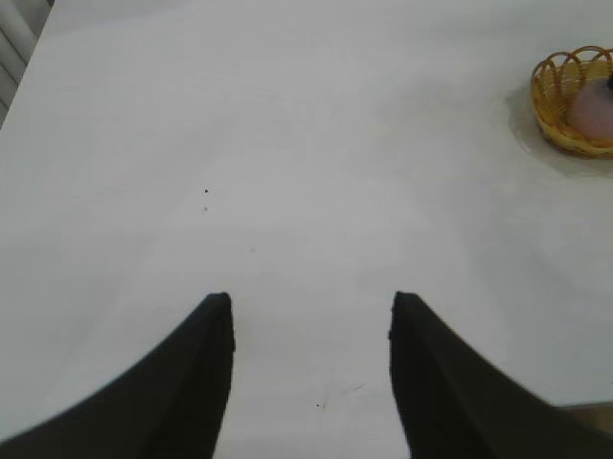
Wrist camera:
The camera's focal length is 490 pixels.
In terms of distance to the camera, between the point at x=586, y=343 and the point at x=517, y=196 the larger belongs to the point at x=517, y=196.
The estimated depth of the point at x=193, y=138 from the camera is 43.4 centimeters.
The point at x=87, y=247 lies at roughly 36.9 centimeters from the camera.
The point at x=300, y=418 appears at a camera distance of 30.2 centimeters.
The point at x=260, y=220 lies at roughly 38.4 centimeters from the camera.
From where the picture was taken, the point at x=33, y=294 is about 34.6 centimeters away.
